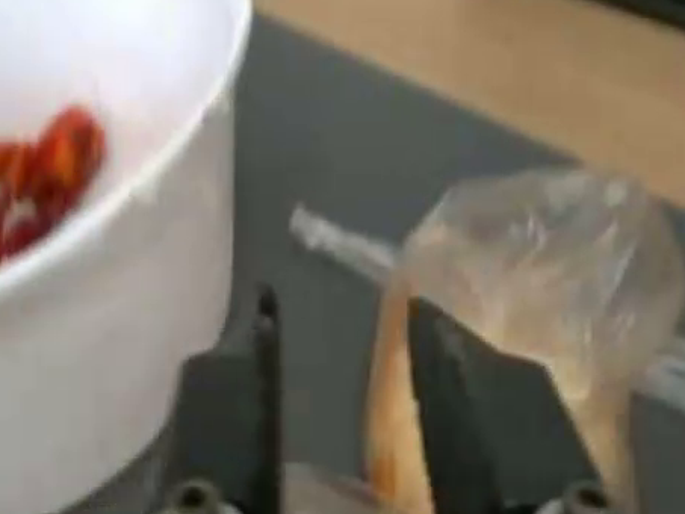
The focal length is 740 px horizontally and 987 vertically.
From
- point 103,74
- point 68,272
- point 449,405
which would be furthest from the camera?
point 103,74

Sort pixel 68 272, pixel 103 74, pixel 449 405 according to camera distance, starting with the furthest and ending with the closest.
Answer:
pixel 103 74, pixel 68 272, pixel 449 405

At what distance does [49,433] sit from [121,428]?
0.101ft

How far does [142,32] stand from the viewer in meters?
0.333

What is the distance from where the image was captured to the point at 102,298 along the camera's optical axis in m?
0.207

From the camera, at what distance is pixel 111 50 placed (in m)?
0.345

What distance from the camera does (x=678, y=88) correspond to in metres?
0.408

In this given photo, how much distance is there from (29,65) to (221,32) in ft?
0.417

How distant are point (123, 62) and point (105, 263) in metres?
0.163

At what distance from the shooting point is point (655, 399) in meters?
0.263

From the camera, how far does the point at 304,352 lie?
289 millimetres

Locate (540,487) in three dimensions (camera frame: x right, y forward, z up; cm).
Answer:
(2.4, 8.9, -2.1)

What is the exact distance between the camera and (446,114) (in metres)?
0.399

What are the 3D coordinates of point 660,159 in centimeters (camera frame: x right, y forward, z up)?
(15.0, 36.5, 3.4)

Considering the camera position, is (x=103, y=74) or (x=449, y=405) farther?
(x=103, y=74)

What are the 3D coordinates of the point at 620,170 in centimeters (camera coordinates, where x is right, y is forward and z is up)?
(13.0, 36.0, 3.0)

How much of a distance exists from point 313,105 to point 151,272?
20.6 centimetres

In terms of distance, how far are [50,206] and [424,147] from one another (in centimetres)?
18.2

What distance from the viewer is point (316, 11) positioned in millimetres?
499

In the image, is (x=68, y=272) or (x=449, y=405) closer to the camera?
(x=449, y=405)

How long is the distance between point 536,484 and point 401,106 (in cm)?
32.8

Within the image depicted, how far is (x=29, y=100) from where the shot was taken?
1.181ft

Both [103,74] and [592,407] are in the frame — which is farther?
[103,74]
